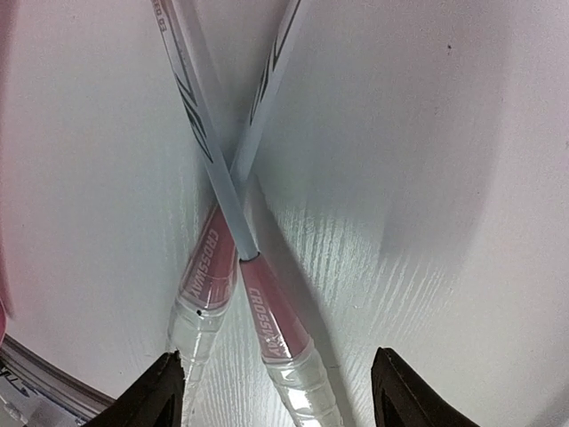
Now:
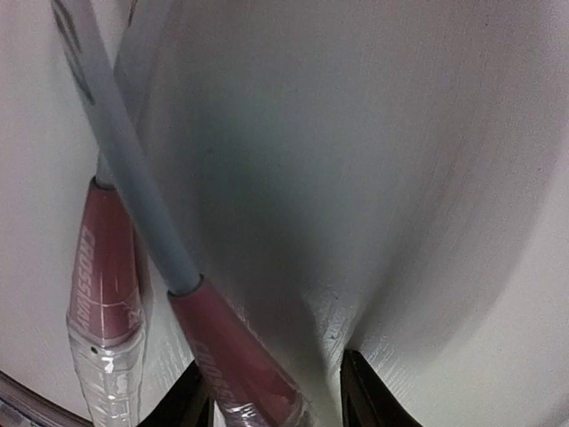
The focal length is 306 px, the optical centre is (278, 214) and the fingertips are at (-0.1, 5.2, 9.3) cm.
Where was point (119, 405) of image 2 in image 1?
[195, 369]
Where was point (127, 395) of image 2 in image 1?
[204, 359]
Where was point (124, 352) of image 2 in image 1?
[216, 316]
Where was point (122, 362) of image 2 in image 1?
[213, 324]
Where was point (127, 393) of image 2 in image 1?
[205, 357]
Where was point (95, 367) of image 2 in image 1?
[192, 329]
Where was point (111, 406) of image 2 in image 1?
[189, 369]
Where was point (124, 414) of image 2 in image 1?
[195, 379]
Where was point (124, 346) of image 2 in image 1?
[218, 311]
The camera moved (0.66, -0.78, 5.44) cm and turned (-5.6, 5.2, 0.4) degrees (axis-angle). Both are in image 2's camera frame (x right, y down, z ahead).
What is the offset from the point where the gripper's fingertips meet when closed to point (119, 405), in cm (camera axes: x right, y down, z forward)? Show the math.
Same point in image 1: (195, 369)
Lens distortion: too large to triangulate
Depth by eye ~ 9.4 cm
Right of the camera ~ -6.3 cm
Down from the camera ~ 7.6 cm
Offset = (right, down, depth) - fingertips = (-6.3, 7.6, 9.4) - (-0.1, 5.2, 9.3) = (-6.2, 2.4, 0.1) cm
Between the fingers? no
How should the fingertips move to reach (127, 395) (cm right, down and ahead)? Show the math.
Same point in image 1: (204, 359)
Lens distortion: too large to triangulate
Depth by eye ~ 9.2 cm
Right of the camera ~ -5.7 cm
Down from the camera ~ 6.9 cm
Offset = (right, down, depth) - fingertips = (-5.7, 6.9, 9.2) - (-0.1, 5.2, 9.3) = (-5.6, 1.7, -0.1) cm
Between the fingers? no
